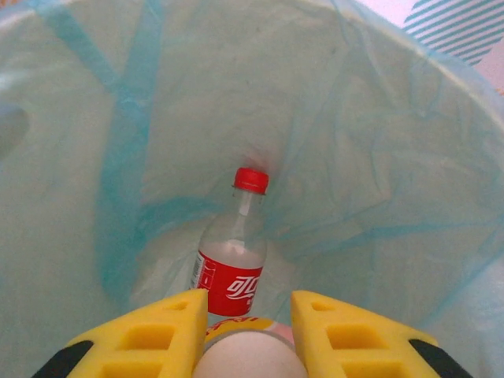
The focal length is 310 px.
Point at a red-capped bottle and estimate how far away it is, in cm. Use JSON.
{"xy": [231, 253], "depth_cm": 26.3}
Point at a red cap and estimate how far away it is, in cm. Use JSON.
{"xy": [250, 180], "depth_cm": 27.2}
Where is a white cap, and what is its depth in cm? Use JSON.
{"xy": [249, 353], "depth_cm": 7.2}
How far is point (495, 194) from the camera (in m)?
0.128
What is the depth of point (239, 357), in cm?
7.1
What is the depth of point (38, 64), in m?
0.142
